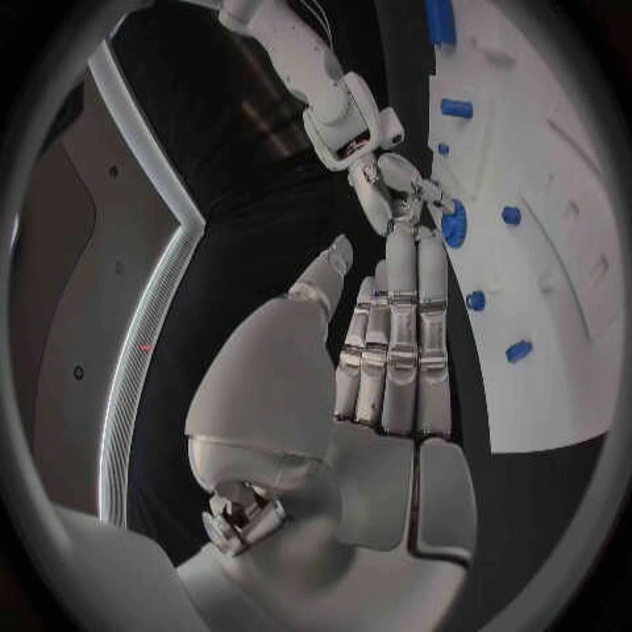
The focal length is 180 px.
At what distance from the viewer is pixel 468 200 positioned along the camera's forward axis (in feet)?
0.589

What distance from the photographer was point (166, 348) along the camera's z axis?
0.924 m

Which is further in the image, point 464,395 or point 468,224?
point 464,395

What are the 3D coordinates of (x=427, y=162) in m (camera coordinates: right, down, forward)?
(0.236, -0.268, 0.296)

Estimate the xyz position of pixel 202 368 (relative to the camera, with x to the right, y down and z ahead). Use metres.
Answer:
(-0.596, 0.211, 0.798)

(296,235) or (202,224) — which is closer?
(296,235)

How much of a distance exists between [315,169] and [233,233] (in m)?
0.750

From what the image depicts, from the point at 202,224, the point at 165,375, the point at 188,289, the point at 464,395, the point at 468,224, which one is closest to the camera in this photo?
the point at 468,224

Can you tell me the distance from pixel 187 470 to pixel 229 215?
1.597m

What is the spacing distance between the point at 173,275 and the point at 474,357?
1.664 metres

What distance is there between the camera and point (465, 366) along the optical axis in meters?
0.245

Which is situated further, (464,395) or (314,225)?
(314,225)

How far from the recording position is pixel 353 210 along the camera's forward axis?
101.3 cm

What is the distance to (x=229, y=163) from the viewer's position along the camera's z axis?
46.49 inches

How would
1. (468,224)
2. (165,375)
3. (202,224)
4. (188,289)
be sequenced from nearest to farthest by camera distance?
(468,224) < (165,375) < (188,289) < (202,224)

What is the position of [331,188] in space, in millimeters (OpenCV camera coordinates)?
(91, -734, 1176)

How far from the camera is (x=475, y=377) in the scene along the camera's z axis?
0.210 meters

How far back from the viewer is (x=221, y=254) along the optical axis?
1.182m

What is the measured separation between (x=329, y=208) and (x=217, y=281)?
2.659 ft

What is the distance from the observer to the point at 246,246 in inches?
44.49

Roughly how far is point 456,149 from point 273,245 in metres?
1.019

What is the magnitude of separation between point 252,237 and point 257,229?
0.215 feet

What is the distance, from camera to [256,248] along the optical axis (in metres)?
1.090
